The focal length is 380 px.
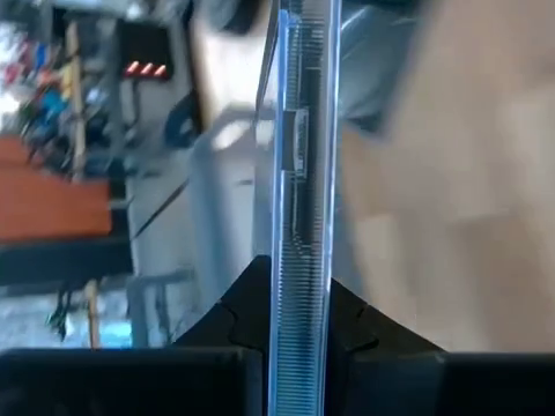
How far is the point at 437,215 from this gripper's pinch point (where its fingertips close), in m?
0.152

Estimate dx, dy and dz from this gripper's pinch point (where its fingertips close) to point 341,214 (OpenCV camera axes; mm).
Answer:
(48, -15, 194)

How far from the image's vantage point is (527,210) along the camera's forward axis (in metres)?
0.188

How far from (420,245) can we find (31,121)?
315.4 centimetres

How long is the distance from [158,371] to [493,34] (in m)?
0.228

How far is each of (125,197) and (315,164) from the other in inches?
119.72

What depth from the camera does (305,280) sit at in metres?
0.074

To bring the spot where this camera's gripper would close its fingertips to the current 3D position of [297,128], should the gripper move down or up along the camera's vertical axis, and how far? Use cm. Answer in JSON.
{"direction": "up", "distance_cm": 3.5}

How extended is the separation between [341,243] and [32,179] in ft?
9.877

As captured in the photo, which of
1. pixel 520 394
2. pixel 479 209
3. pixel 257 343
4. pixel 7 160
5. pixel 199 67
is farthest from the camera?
pixel 7 160

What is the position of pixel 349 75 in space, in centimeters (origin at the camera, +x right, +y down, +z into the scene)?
(5.4, -9.9, 28.4)

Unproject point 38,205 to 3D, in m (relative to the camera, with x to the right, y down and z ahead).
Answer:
(-1.771, -0.021, 2.648)

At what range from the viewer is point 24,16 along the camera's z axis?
242.4cm

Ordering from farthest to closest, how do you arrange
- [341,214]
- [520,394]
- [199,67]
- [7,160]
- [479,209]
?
[7,160] → [199,67] → [341,214] → [479,209] → [520,394]

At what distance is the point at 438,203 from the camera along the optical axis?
22.9cm

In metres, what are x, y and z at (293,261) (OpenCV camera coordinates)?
(0.003, 0.011, 0.074)

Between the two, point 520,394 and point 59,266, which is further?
point 59,266

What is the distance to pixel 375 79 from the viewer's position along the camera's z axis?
0.865 ft

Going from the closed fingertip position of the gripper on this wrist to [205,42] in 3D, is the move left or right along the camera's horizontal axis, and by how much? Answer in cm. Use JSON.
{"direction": "left", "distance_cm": 10.7}

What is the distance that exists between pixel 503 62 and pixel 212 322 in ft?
0.657

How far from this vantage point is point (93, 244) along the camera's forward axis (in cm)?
269.8

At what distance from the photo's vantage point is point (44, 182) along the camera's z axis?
2678 mm

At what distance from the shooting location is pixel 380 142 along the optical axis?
264 mm

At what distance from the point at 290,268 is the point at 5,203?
3.179 metres

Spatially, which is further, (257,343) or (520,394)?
(257,343)

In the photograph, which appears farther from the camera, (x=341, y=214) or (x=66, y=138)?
(x=66, y=138)

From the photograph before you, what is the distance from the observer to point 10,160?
260.6cm
